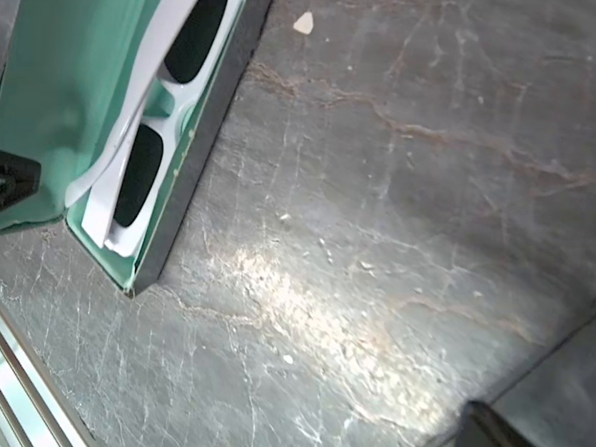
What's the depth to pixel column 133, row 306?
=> Roughly 0.249 metres.
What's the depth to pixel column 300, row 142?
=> Roughly 0.199 metres.
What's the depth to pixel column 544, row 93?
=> Roughly 0.160 metres.
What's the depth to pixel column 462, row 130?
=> Roughly 0.172 metres.
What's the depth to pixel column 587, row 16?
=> Roughly 0.154 metres.
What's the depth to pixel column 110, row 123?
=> Roughly 0.224 metres.
